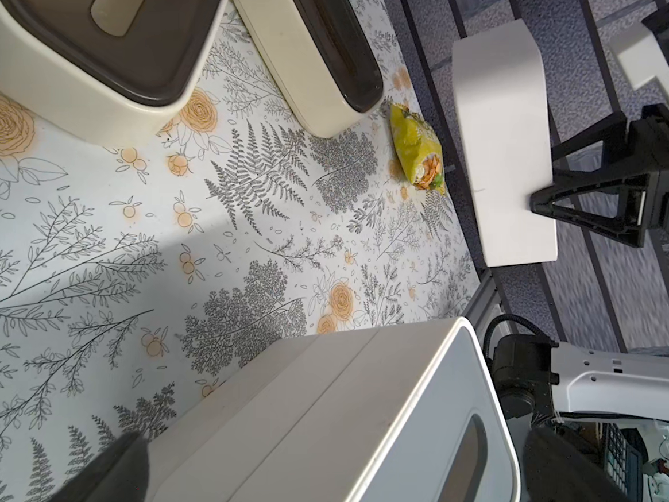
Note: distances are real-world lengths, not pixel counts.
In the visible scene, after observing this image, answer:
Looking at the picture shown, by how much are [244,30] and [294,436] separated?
0.377 meters

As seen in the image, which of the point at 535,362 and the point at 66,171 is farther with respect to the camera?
the point at 535,362

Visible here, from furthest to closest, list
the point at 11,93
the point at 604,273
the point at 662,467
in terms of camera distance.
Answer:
the point at 662,467, the point at 604,273, the point at 11,93

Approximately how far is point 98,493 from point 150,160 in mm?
266

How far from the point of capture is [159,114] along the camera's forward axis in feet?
0.775

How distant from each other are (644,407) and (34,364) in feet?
1.779

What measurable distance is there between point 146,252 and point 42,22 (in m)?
0.144

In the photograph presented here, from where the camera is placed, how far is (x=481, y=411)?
0.803 feet

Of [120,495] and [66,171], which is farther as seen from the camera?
[66,171]

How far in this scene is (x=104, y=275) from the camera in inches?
10.26

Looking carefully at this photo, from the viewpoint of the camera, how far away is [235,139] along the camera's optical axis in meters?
0.367

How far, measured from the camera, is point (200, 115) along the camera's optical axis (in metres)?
0.340

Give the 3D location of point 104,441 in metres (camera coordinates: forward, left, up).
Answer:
(0.245, 0.142, -0.109)

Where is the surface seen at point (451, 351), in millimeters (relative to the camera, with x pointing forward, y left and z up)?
(229, -68, -54)

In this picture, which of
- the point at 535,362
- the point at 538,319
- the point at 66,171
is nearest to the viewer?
the point at 66,171

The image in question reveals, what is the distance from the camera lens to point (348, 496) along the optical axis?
0.148 meters

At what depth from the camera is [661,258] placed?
0.650 m

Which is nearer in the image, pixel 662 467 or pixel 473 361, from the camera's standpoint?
pixel 473 361

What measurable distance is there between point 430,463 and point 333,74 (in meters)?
0.334

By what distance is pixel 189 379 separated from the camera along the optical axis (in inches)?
11.52

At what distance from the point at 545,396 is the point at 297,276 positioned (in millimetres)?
320

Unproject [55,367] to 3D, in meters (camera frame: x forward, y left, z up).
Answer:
(0.232, 0.165, -0.064)

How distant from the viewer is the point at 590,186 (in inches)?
11.09
